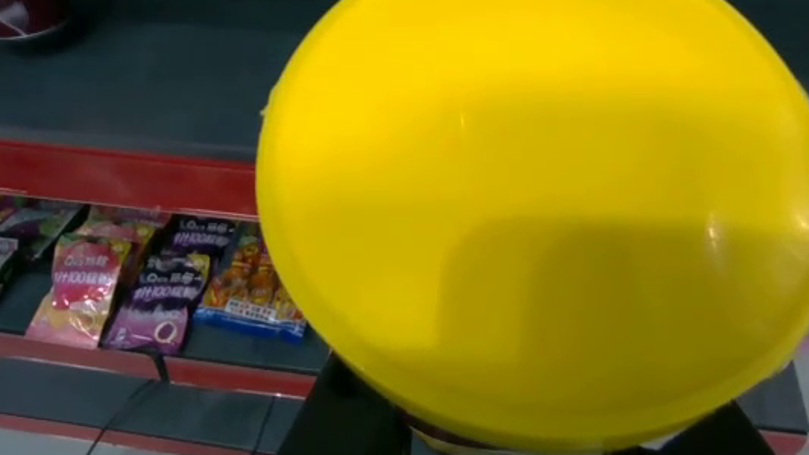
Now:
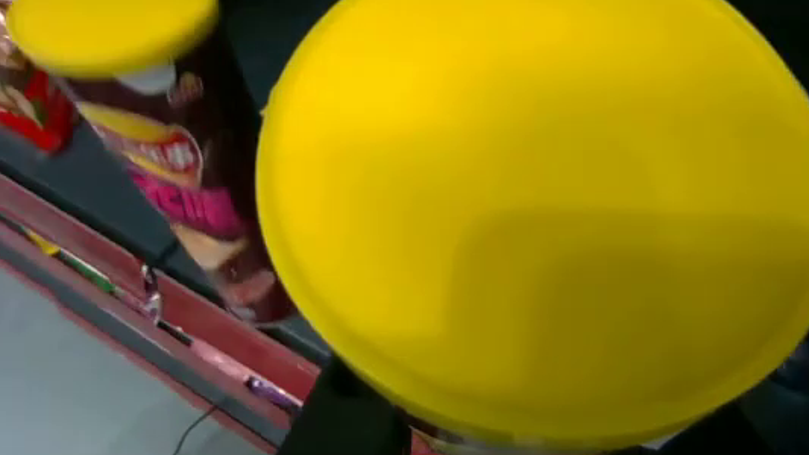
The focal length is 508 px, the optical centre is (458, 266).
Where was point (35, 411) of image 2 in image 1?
out of view
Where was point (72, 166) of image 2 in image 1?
out of view
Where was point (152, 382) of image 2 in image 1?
[29, 436]
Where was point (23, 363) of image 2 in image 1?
out of view
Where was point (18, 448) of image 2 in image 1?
out of view
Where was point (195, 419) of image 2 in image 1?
[90, 452]
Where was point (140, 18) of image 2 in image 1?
out of view
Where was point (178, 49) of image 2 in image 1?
out of view
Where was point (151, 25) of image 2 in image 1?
out of view
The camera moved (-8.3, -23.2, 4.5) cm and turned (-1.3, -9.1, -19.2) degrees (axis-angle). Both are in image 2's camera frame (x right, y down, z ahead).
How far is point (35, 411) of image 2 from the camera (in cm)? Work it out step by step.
In image 1: out of view, so can't triangulate
Depth by eye ≈ 119.1 cm
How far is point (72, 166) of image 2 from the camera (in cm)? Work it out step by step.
In image 1: out of view, so can't triangulate
Depth by eye ≈ 42.7 cm
